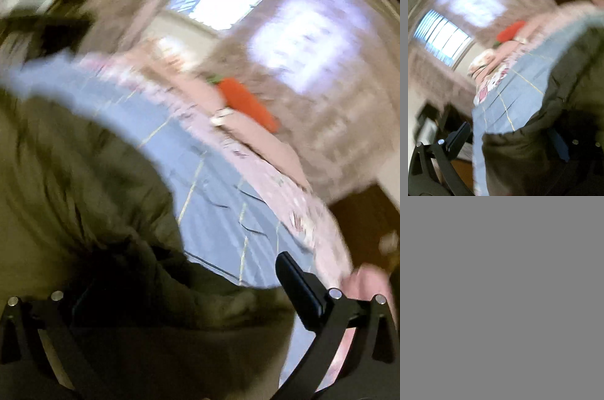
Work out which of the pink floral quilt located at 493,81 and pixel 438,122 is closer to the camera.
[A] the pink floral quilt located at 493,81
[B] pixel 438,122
A

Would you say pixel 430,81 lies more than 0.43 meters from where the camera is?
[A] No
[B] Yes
B

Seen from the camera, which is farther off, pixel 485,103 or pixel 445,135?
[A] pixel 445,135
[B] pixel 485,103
A

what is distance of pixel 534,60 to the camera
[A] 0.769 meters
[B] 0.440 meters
B

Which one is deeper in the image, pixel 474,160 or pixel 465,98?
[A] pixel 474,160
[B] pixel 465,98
B

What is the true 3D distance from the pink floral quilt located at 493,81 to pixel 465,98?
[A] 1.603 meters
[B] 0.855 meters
B

